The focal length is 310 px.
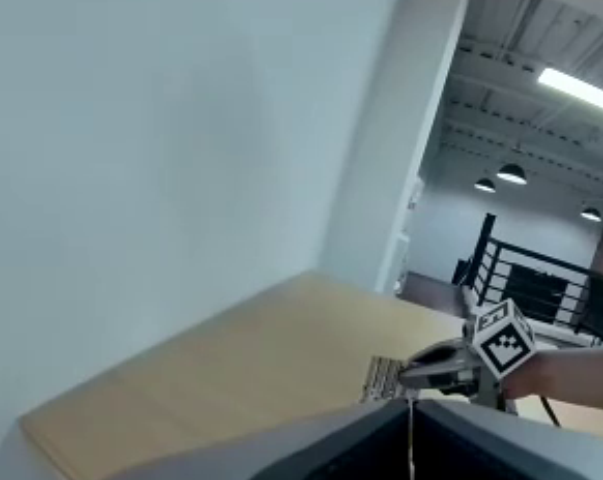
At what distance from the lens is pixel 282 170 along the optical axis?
0.822m

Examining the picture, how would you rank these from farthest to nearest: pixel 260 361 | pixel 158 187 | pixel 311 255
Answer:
pixel 311 255 → pixel 260 361 → pixel 158 187

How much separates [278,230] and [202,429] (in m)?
0.578

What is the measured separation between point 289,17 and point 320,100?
29.4 centimetres

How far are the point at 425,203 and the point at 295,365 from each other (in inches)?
141.49

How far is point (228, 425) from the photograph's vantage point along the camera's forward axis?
1.391 ft

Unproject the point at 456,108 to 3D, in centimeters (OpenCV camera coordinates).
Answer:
(189.6, -172.0, 346.1)

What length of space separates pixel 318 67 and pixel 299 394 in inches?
30.43

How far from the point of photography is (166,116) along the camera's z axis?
45.2 cm

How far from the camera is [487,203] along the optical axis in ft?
11.274

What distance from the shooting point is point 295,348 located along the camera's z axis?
2.151ft

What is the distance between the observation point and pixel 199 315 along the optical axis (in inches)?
26.27

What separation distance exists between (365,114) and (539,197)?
3.295 m

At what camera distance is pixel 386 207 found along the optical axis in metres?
1.321

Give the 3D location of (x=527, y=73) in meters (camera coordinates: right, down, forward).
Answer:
(2.260, -1.823, 2.479)

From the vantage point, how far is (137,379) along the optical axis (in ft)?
1.525

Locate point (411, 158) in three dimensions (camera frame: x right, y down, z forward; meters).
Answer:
(0.460, -0.360, 1.267)

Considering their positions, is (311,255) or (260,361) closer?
(260,361)

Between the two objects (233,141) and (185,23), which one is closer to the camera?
(185,23)

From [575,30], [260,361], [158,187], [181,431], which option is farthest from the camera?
[575,30]

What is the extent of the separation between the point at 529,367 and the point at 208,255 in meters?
0.598

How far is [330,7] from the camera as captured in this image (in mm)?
713

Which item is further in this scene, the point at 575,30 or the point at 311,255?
the point at 575,30
